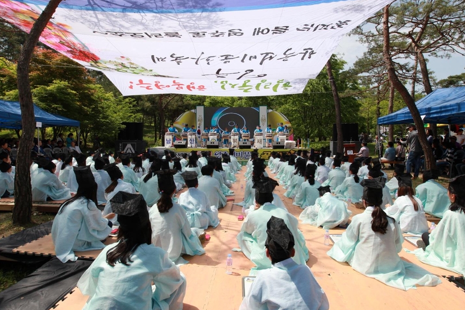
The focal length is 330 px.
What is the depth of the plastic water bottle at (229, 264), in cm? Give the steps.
Edges: (229, 253), (228, 274)
Actual span ≈ 21.1 cm
Span in the image = sqrt((229 - 228)^2 + (274 - 253)^2) = 21 px
Depth = focal length * actual span / span in the image = 330 * 21.1 / 21 = 331.6 cm
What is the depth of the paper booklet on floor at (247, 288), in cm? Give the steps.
Edges: (253, 276), (242, 297)
Actual span ≈ 21.3 cm
Span in the image = sqrt((253 - 242)^2 + (297 - 276)^2) = 24 px
Depth = focal length * actual span / span in the image = 330 * 21.3 / 24 = 292.9 cm
